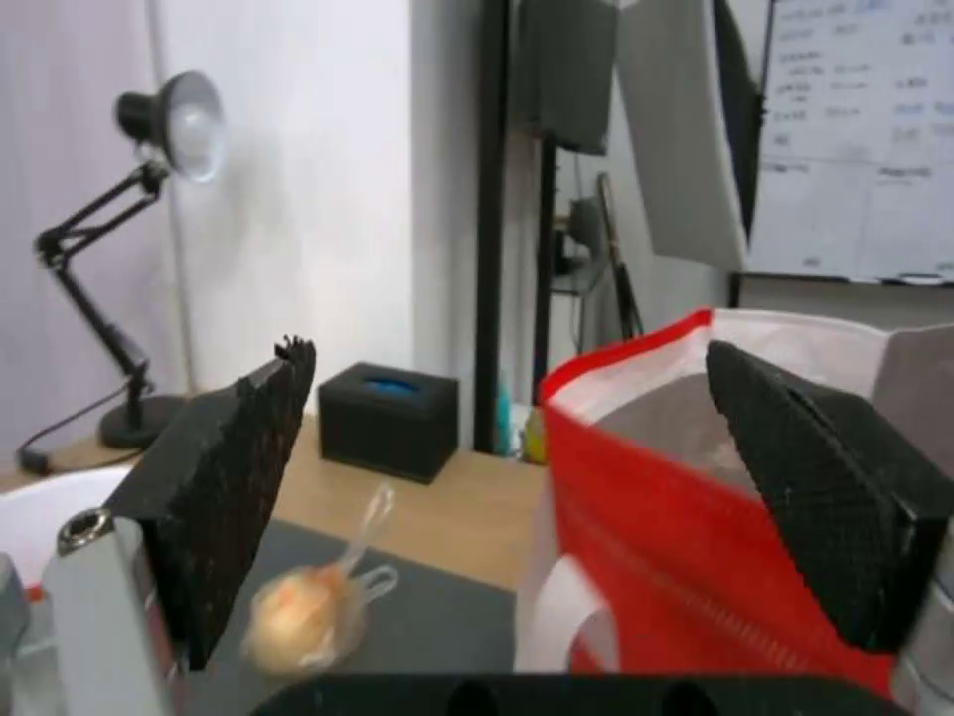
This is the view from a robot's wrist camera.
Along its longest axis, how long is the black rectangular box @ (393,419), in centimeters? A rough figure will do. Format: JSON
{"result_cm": 23}
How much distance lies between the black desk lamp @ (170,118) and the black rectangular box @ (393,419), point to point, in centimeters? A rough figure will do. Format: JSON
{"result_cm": 46}
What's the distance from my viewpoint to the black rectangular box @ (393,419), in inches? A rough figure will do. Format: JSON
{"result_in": 29}
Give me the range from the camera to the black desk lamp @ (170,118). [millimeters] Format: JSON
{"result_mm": 695}
